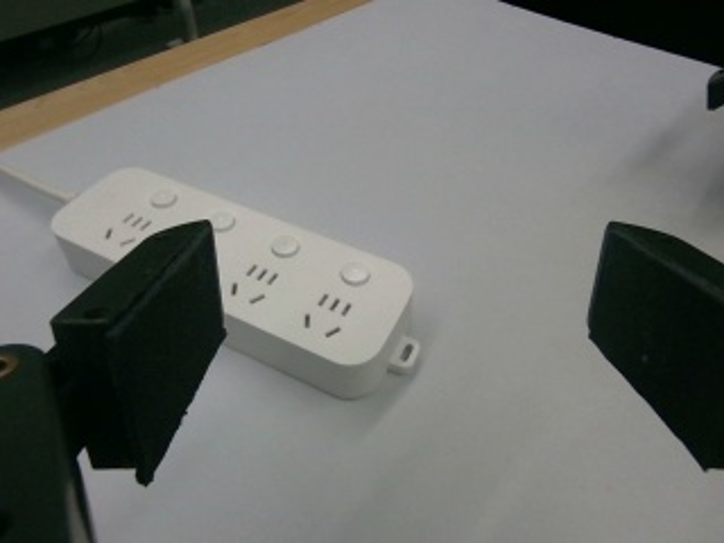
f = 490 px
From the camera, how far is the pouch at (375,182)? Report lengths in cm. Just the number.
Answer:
Not found.
What distance is the surface at (711,207) from the camera at? Report lengths in cm. Just the number.
Answer:
34.1
